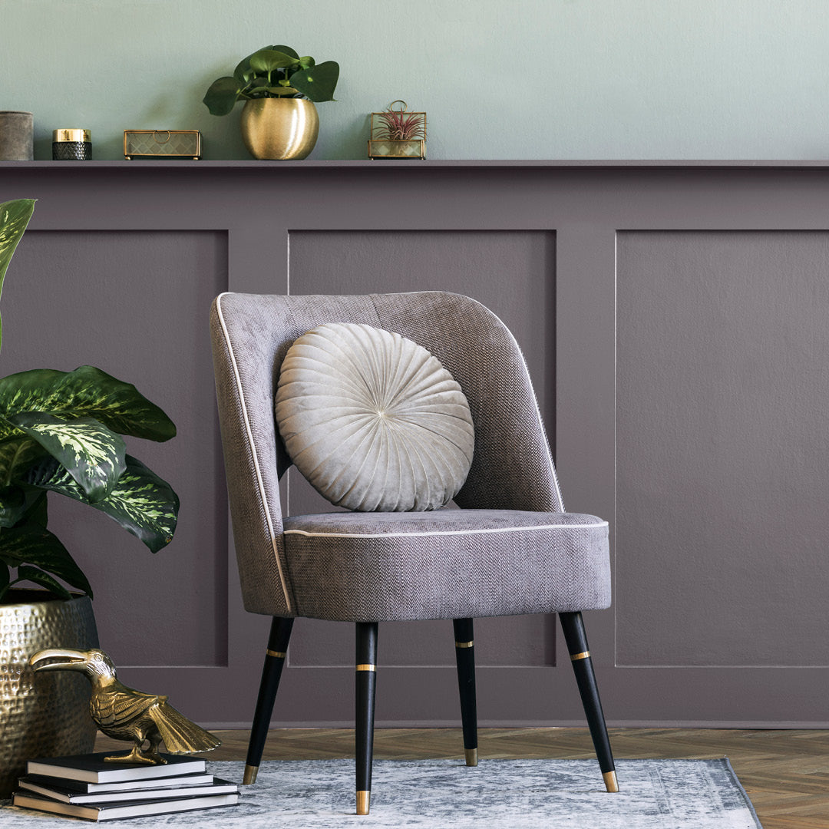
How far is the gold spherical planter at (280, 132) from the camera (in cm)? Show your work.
Edges: (240, 128), (319, 128)
Real size ≈ 14.5 cm
Size in pixels = 319 - 240 = 79 px
Focal length ≈ 2630 px
Depth = focal length * real size / size in pixels = 2630 * 14.5 / 79 = 482.7 cm
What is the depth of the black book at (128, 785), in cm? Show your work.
Edges: (20, 784), (213, 782)
Real size ≈ 30.3 cm
Size in pixels = sqrt((213 - 20)^2 + (784 - 782)^2) = 193 px
Depth = focal length * real size / size in pixels = 2630 * 30.3 / 193 = 412.9 cm
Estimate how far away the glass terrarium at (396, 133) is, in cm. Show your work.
Edges: (398, 100), (398, 159)
Real size ≈ 11.0 cm
Size in pixels = 159 - 100 = 59 px
Depth = focal length * real size / size in pixels = 2630 * 11.0 / 59 = 490.3 cm
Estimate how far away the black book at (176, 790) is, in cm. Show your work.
Edges: (20, 789), (237, 789)
Real size ≈ 34.2 cm
Size in pixels = 237 - 20 = 217 px
Depth = focal length * real size / size in pixels = 2630 * 34.2 / 217 = 414.5 cm
